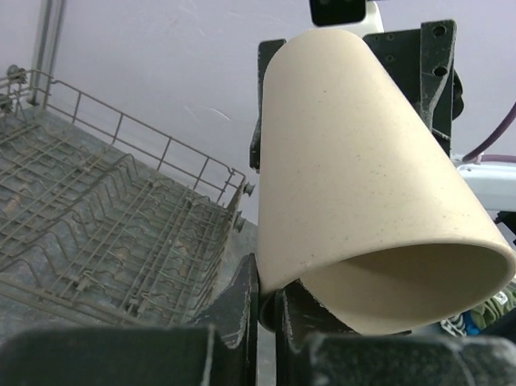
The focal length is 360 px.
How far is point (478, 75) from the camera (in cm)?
67.7
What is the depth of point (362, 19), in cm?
27.3
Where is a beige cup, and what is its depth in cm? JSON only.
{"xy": [371, 218], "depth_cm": 9.8}
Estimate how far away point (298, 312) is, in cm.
8.7
